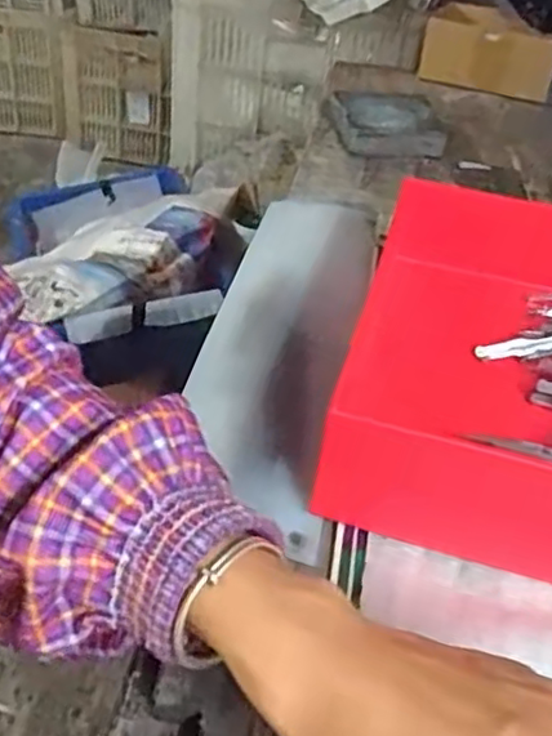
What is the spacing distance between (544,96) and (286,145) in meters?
0.447

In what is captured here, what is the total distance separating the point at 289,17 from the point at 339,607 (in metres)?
1.220

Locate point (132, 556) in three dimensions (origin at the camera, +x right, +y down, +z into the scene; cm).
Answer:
(-5.0, 6.4, 26.4)

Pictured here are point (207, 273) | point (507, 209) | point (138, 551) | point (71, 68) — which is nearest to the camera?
point (138, 551)

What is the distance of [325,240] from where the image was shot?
56.1 centimetres

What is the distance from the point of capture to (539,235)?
1.687 feet

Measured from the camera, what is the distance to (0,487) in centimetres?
28.2

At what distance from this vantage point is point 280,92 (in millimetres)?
1315

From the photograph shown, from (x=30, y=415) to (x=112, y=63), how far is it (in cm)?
179.5

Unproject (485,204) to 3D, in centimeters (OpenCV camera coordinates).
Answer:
(14.3, -11.3, 51.3)

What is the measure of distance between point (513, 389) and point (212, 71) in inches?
40.99

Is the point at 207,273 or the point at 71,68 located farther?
the point at 71,68

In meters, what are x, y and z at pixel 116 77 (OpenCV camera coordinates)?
(-0.409, -0.746, 1.885)

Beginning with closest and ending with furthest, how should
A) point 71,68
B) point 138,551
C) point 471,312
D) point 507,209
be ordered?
point 138,551, point 507,209, point 471,312, point 71,68

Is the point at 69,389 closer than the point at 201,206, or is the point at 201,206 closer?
the point at 69,389

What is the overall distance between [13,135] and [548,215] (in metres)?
1.826

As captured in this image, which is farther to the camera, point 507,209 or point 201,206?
point 201,206

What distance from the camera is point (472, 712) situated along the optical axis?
22.1 centimetres

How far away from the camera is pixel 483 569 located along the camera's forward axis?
1.173 feet

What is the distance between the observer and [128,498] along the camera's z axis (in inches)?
10.45

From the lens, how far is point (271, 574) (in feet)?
0.853

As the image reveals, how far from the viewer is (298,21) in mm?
1261

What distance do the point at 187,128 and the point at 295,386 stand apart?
1.119 meters
